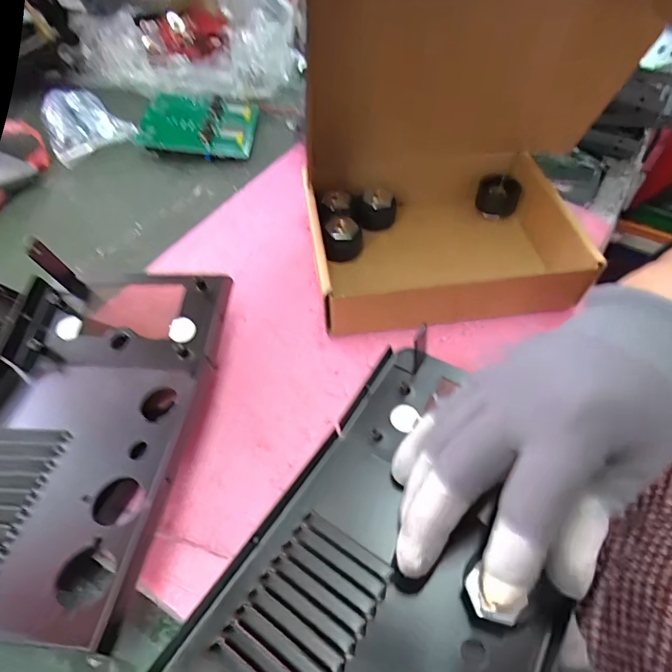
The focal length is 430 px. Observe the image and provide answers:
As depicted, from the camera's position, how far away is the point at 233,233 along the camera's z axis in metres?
0.340

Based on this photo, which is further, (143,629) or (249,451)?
(249,451)

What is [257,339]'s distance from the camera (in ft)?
0.913

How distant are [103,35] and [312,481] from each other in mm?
564

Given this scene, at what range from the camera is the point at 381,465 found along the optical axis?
8.70 inches

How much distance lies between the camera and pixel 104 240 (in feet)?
1.141

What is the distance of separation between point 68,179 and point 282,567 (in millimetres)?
386

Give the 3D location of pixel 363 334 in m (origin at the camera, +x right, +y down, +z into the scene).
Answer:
(0.018, -0.001, 0.280)

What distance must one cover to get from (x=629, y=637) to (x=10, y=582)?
14.24 inches

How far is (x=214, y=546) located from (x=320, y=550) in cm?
5.1

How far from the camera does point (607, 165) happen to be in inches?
15.95

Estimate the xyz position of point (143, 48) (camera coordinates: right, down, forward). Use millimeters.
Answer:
(-220, -327, 501)

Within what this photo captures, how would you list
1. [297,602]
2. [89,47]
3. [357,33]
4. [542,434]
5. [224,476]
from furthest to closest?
[89,47], [357,33], [224,476], [297,602], [542,434]

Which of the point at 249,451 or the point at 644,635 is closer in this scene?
the point at 249,451

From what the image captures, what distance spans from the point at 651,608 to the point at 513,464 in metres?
0.221

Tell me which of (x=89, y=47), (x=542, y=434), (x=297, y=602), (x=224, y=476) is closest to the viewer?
(x=542, y=434)

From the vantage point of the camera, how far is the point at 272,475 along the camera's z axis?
22.4 centimetres

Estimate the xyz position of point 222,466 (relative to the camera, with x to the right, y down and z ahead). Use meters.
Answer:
(-0.061, 0.070, 0.227)

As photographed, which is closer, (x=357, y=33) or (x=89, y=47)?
(x=357, y=33)

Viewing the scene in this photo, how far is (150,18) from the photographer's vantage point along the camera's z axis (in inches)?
20.77

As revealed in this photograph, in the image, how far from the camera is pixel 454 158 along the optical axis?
13.58 inches

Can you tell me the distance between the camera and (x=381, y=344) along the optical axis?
0.278 meters

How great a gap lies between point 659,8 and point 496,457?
0.229m
